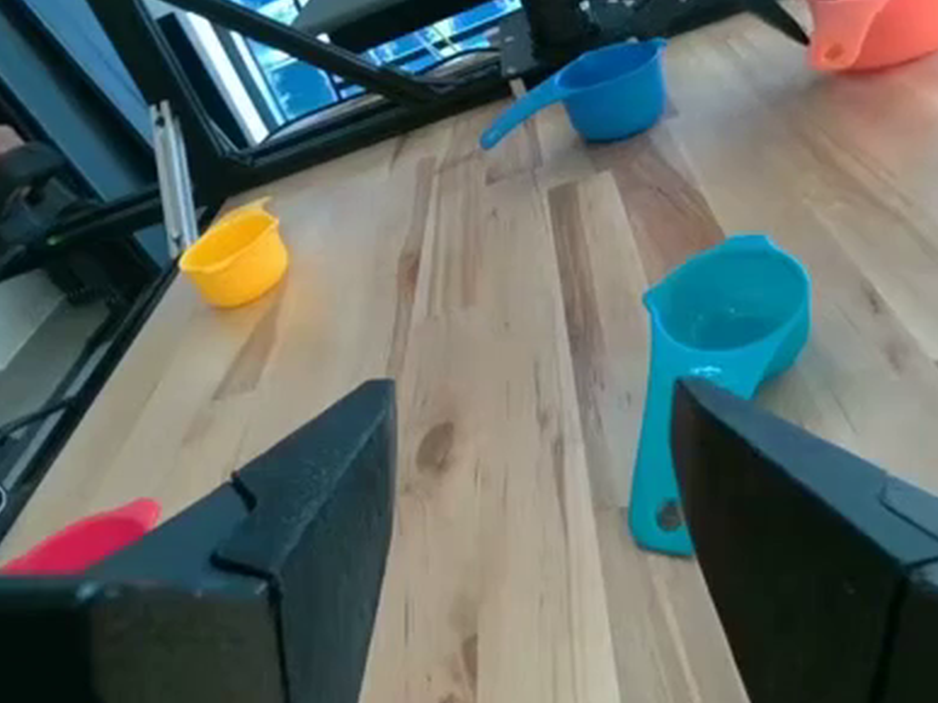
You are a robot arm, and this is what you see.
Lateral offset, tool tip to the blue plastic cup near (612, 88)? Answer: 8.3 cm to the right
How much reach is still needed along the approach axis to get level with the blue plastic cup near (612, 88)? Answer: 43.6 cm
